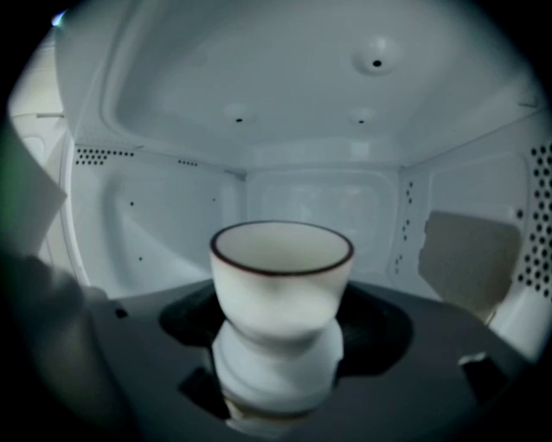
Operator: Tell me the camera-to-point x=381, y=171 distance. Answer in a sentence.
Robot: The estimated depth of point x=381, y=171 from the camera is 6.5 inches.
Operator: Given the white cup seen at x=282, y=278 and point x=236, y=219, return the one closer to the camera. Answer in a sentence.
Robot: In the depth comparison of the white cup seen at x=282, y=278 and point x=236, y=219, the closer one is the white cup seen at x=282, y=278.
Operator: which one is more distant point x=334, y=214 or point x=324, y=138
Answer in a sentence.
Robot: Given point x=334, y=214 and point x=324, y=138, the farther one from the lens is point x=334, y=214.
